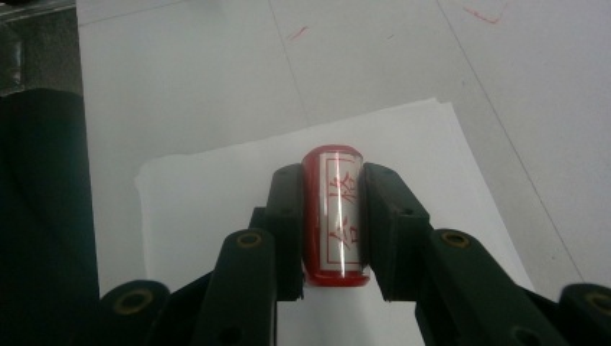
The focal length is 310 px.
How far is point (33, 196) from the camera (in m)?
0.209
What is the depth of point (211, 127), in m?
0.154
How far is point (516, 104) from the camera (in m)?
0.156
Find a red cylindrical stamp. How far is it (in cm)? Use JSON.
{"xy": [332, 163], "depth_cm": 9.3}
